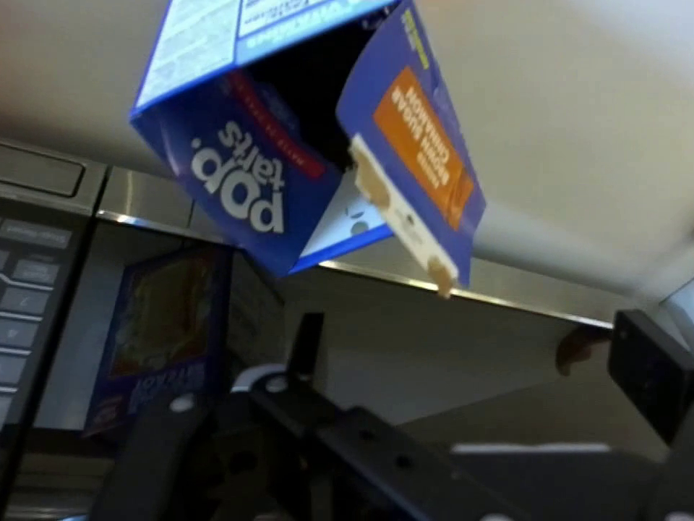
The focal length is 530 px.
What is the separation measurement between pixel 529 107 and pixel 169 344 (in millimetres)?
279

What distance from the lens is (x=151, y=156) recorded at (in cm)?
33.4

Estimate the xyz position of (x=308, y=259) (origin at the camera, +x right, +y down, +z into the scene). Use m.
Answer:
(-0.017, 0.000, 0.235)

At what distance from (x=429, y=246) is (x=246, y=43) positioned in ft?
0.276

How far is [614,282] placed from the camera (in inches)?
19.12

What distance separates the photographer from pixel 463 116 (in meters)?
0.334

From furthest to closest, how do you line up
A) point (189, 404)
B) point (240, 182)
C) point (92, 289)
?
1. point (92, 289)
2. point (240, 182)
3. point (189, 404)

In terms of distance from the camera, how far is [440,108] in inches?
7.15

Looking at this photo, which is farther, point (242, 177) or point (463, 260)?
point (242, 177)

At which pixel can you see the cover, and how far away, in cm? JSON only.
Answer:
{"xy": [416, 130], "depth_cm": 16.8}

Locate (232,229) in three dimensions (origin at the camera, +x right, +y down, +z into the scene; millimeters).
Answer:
(-46, -13, 215)

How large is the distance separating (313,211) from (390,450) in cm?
16.5

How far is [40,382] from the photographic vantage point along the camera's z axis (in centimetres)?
22.7

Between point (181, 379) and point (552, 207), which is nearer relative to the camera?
point (181, 379)

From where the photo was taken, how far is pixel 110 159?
0.334 meters

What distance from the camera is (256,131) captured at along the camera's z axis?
21.9 centimetres

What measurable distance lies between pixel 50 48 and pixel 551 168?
0.315 m

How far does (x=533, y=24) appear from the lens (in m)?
0.292
